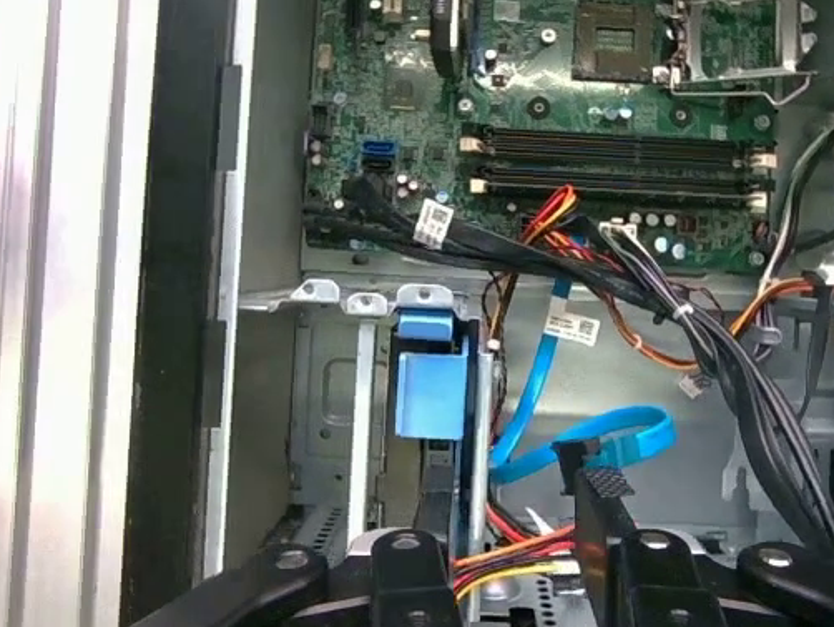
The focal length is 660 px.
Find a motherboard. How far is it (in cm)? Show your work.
Location: (555, 10)
Endpoints: (319, 24), (792, 60)
Size in the image = sqrt((792 - 319)**2 + (60 - 24)**2) = 474 px
Physical size ~ 24.3 cm
Distance from the camera = focal length * physical size / size in the image = 660 * 24.3 / 474 = 33.8 cm
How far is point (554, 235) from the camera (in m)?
0.301
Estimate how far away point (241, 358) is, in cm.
27.3
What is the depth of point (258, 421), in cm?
29.3
